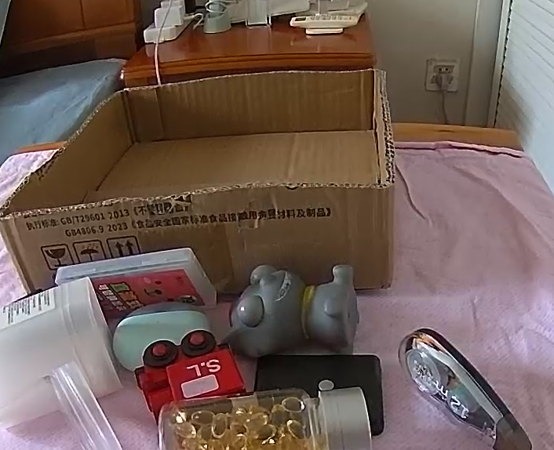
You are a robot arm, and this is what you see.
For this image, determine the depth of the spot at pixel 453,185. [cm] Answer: 48.6 centimeters
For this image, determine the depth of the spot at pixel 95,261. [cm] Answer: 33.9 centimeters
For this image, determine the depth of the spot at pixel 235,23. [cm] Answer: 127.9 centimeters
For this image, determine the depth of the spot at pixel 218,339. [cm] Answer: 34.6 centimeters
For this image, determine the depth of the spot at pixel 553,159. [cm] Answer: 101.2 centimeters
